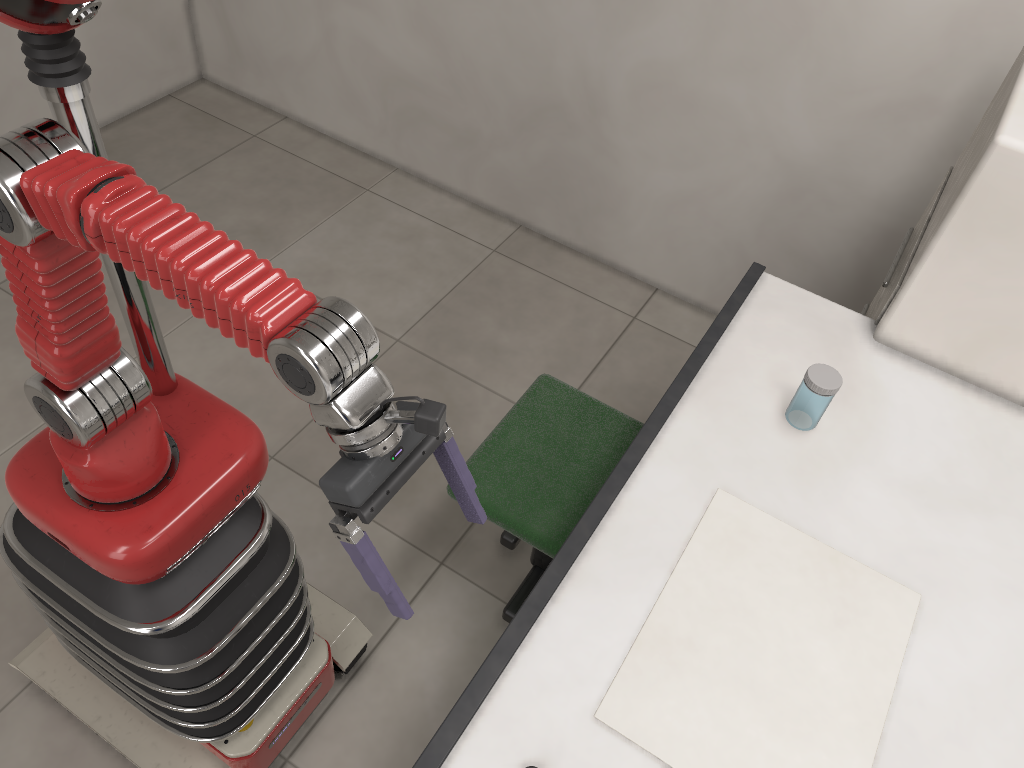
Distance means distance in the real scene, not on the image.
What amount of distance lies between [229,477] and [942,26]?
199.4 cm

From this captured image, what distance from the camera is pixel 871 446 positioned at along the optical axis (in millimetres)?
1488

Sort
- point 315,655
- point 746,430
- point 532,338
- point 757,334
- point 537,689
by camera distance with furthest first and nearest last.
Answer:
point 532,338, point 315,655, point 757,334, point 746,430, point 537,689

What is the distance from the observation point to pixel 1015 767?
1.12 metres

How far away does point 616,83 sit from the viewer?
261.7 centimetres

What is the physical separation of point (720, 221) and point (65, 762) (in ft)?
7.73

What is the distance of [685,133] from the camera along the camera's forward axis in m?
2.60

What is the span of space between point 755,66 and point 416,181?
57.97 inches

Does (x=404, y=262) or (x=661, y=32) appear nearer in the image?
(x=661, y=32)

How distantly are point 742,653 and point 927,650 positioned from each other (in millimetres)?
292

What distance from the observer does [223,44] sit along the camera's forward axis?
3.49 metres

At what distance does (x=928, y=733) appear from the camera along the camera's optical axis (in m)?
1.14

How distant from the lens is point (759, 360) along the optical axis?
1.61 meters

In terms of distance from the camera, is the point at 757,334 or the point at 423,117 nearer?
the point at 757,334

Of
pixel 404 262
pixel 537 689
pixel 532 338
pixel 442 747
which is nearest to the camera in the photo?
pixel 442 747

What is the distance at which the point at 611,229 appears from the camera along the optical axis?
298.6 cm

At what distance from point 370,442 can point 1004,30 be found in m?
2.02

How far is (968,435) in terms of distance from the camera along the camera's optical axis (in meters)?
1.53

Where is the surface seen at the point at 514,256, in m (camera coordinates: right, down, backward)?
(0.009, -0.481, -3.078)

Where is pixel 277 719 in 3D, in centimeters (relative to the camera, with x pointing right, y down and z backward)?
(-48.1, 68.9, -167.4)

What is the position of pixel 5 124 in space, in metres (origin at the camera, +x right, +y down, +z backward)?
(-1.867, -0.957, -3.005)

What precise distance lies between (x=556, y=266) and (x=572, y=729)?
2.17m

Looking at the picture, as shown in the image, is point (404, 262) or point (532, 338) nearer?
point (532, 338)
